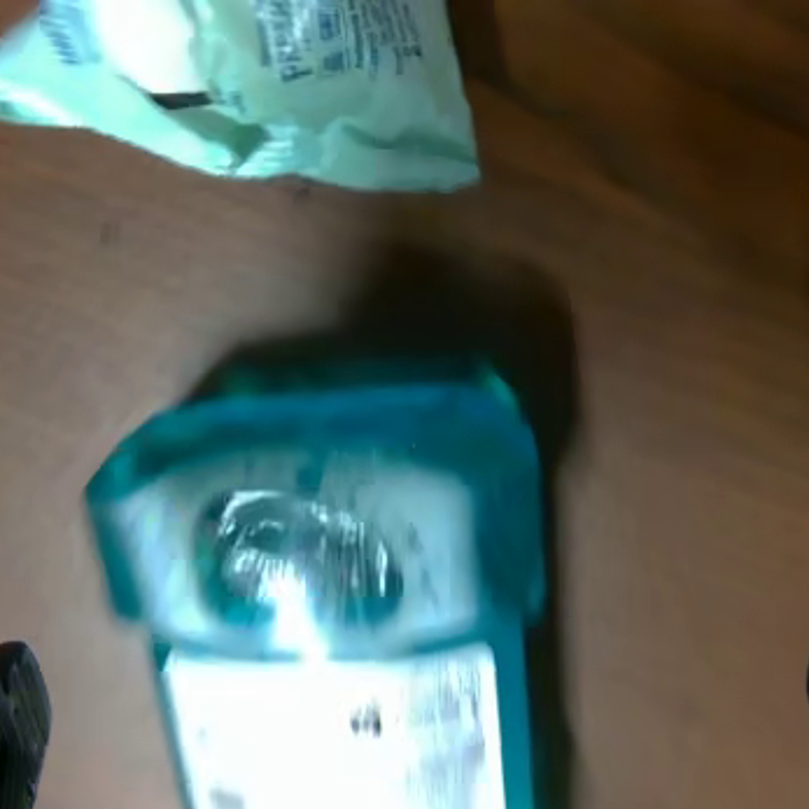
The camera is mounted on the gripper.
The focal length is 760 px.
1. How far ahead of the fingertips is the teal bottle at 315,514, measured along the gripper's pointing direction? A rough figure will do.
2 centimeters
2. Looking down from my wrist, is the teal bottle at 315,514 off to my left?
yes
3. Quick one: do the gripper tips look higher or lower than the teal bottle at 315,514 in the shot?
lower
